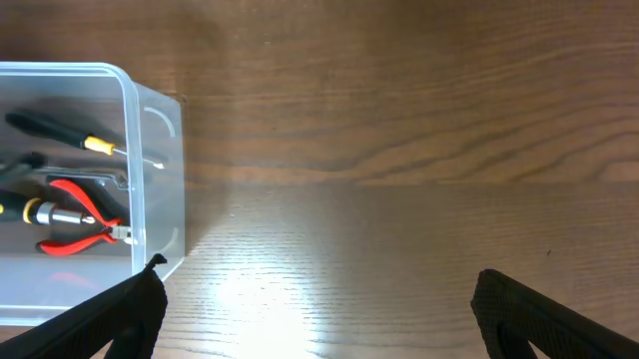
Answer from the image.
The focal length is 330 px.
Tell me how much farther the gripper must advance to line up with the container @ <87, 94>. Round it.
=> Approx. 25cm
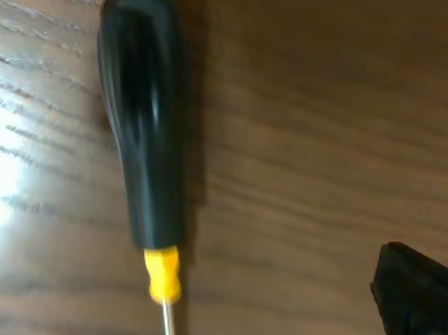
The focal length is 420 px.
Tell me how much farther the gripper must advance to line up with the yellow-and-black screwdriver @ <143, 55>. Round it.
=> Approx. 3cm
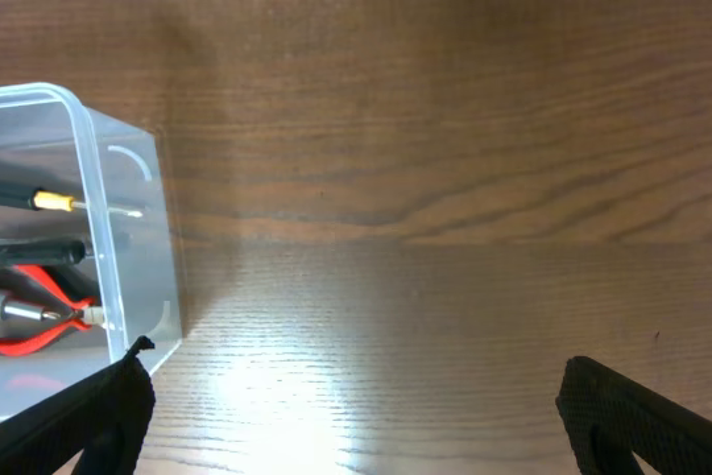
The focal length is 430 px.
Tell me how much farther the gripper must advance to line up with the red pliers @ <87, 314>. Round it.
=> Approx. 19cm
